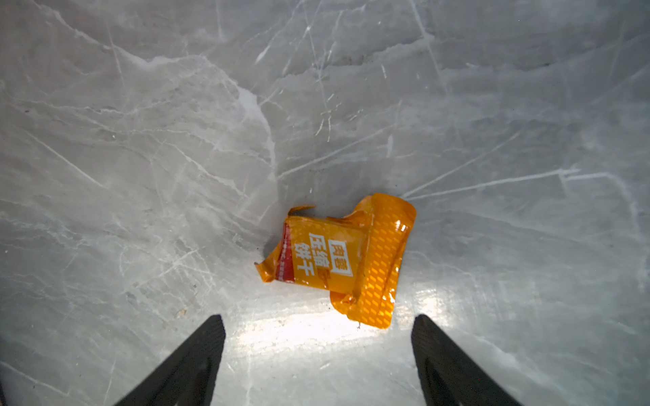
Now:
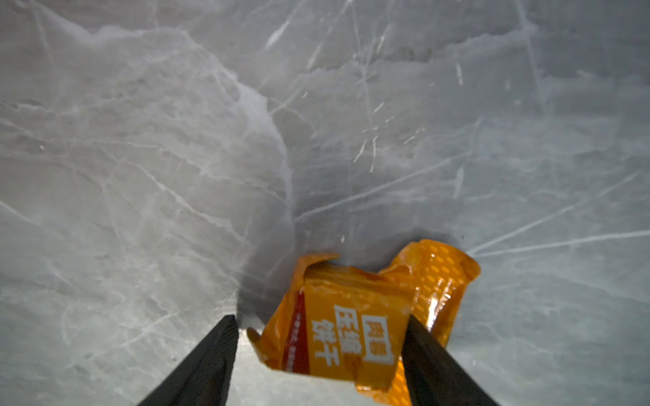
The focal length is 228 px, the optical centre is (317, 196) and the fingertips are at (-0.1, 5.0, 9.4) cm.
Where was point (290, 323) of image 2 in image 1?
[280, 247]
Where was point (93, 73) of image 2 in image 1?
[147, 87]
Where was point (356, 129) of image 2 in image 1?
[316, 113]
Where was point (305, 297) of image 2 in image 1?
[289, 227]
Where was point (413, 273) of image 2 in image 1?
[368, 216]
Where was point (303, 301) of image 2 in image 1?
[288, 230]
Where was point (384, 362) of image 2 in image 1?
[345, 274]
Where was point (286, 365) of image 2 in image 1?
[278, 275]
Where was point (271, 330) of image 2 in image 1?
[269, 259]
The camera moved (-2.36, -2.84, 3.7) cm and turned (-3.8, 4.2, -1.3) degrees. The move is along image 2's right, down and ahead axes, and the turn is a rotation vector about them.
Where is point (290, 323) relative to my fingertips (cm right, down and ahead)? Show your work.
Same point in image 1: (280, 247)
Lens distortion: small
Corrected for the turn = (280, 247) rotated by (3.8, -4.2, 1.3) degrees = (262, 231)
Disparity in y = 231 - 323 = -92 px
Pixels from centre = 231 - 196 = 35 px
Depth = (focal length * move down - pixels from centre * move ahead) / disparity = (228 * (-2.84) - 35 * 3.7) / (-92) = (-647.52 - 129.5) / (-92) = -777.02 / (-92) = 8.4 cm
Right of the camera: about -1.0 cm
Down from the camera: about 4.4 cm
Offset = (right, down, depth) - fingertips = (-1.0, 4.4, 8.4) - (-0.1, 5.0, 9.4) = (-0.9, -0.6, -1.0) cm
Between the fingers? yes
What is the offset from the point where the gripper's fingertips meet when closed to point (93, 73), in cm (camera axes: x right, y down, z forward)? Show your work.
Same point in image 1: (147, 87)
Lens distortion: small
Corrected for the turn = (147, 87) rotated by (3.8, -4.2, 1.3) degrees = (115, 56)
Disparity in x = 115 - 93 = 22 px
Pixels from centre = 115 - 317 = -202 px
Depth = (focal length * move right - pixels from centre * move ahead) / disparity = (228 * (-2.36) - (-202) * 3.7) / 22 = (-538.08 - (-747.4)) / 22 = 209.32 / 22 = 9.5 cm
Right of the camera: about -9.3 cm
Down from the camera: about -4.8 cm
Offset = (right, down, depth) - fingertips = (-9.3, -4.8, 9.5) - (-0.1, 5.0, 9.4) = (-9.2, -9.8, 0.1) cm
Between the fingers? no
